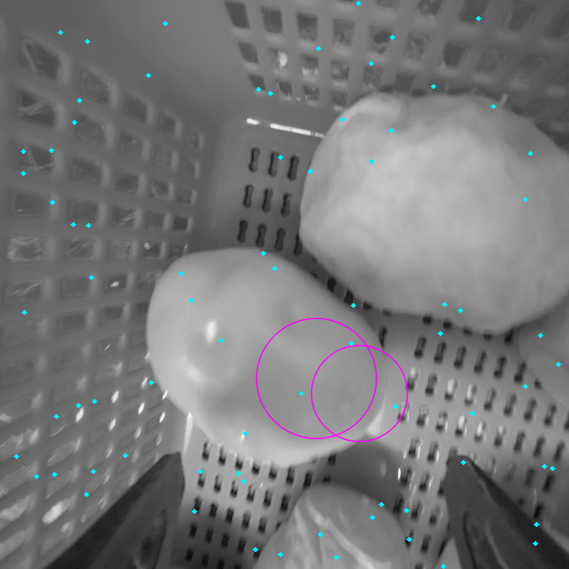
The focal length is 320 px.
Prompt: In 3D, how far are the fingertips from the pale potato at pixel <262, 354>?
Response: About 35 mm.

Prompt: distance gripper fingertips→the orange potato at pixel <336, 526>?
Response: About 54 mm.

